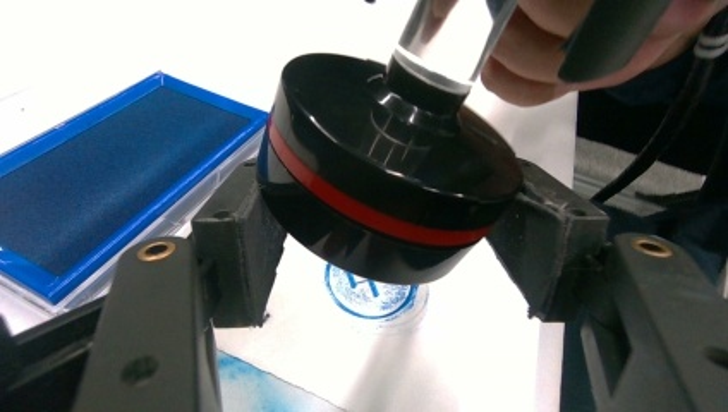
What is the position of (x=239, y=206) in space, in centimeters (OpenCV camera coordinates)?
(-2.6, 0.0, 7.7)

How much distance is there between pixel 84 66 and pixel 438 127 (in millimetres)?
284

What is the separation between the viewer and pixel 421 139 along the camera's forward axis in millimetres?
75

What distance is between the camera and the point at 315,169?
0.234 feet

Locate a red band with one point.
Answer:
[366,217]

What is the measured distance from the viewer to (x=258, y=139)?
0.680ft

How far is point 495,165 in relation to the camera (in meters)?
0.080

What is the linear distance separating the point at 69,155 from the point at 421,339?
186 millimetres

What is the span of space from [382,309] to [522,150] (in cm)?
15.0

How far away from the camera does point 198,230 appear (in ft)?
0.240

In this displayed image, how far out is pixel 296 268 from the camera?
0.166 m

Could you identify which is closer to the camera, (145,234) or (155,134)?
(145,234)

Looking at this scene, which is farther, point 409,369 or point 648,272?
point 409,369

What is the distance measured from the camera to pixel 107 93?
23.8 centimetres

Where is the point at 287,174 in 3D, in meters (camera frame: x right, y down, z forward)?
(-0.016, -0.007, 0.077)

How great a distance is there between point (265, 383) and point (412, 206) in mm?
102

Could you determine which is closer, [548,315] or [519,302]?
[548,315]

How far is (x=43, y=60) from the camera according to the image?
0.834 feet
